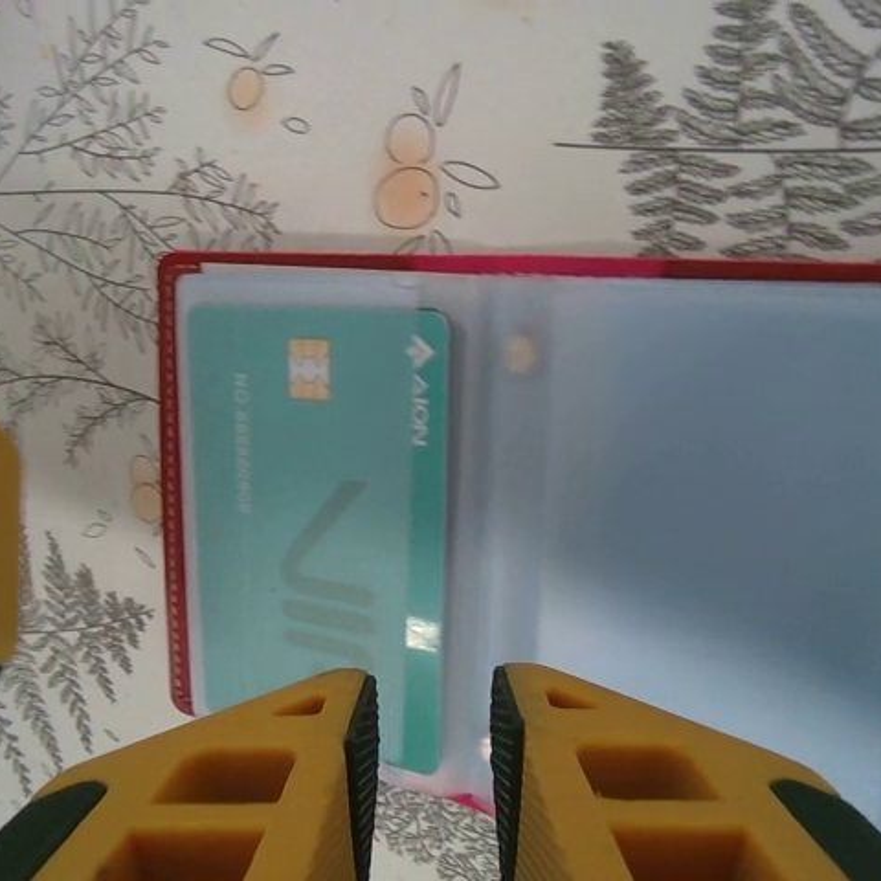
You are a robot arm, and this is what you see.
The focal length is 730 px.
I'd like to know the vertical offset, gripper frame, from my fingers' line to the teal credit card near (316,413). I need it in centimetres. Answer in a sentence.
The gripper's vertical error to the teal credit card, expressed in its own frame, is 1.7 cm up.
how much further forward from the jaw tips to the teal credit card
I need it in centimetres. Answer in a sentence.
The fingertips would come level with the teal credit card after a forward move of 5.2 cm.
How should I move, left or right, to get my gripper in line with the teal credit card? Answer in a sentence.
With respect to the fingers, the teal credit card is located on the left.
